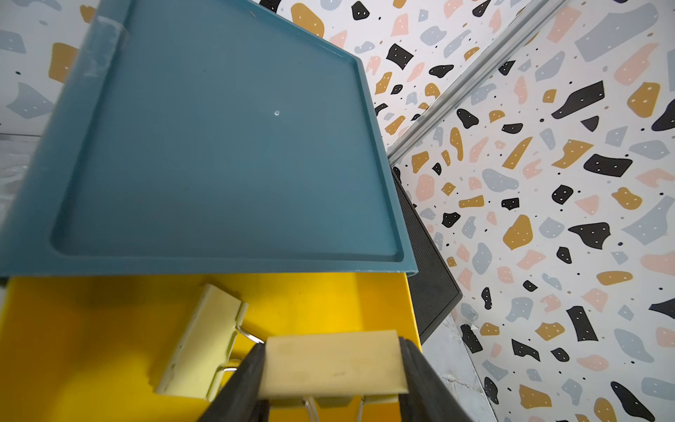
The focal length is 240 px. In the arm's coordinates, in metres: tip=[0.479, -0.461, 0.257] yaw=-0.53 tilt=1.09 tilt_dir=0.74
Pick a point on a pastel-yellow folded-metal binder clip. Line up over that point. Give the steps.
Pastel-yellow folded-metal binder clip: at (328, 357)
Spot straight below the gripper: (333, 353)
Gap right in the image ≈ -0.010 m
Gap up in the image ≈ -0.002 m
Image right, in the arm's axes = (cos(yaw), sin(yaw)) = (cos(-0.53), sin(-0.53)) = (0.863, -0.506)
Image up, in the arm's axes = (-sin(yaw), cos(yaw)) = (0.506, 0.863)
Move = gap right × image right + gap up × image up = -0.010 × (0.863, -0.506) + (-0.002) × (0.506, 0.863) = (-0.010, 0.003) m
Goal = tip + move = (0.479, -0.461) + (-0.010, 0.003) = (0.469, -0.458) m
Length of the move = √((-0.010)² + 0.003²) = 0.010 m
Lined up before moving (within 0.02 m)? 0.010 < 0.02, so yes
